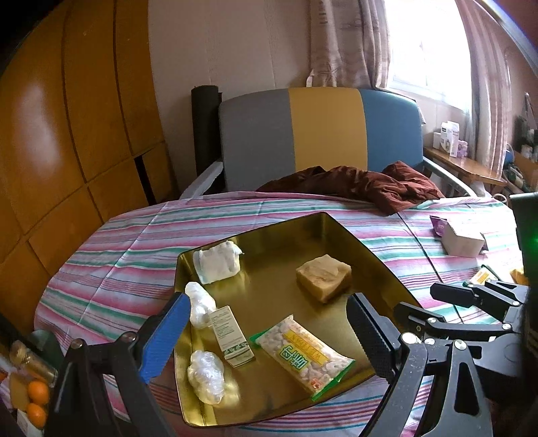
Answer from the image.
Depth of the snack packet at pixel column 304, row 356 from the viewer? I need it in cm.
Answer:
18.8
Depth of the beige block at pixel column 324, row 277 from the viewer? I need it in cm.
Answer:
27.3
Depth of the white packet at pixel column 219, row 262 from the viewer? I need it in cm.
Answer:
31.8
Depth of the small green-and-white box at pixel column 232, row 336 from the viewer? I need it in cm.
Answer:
21.3
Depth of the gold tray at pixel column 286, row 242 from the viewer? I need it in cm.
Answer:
38.5
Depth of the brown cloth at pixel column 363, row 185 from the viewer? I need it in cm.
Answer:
46.8
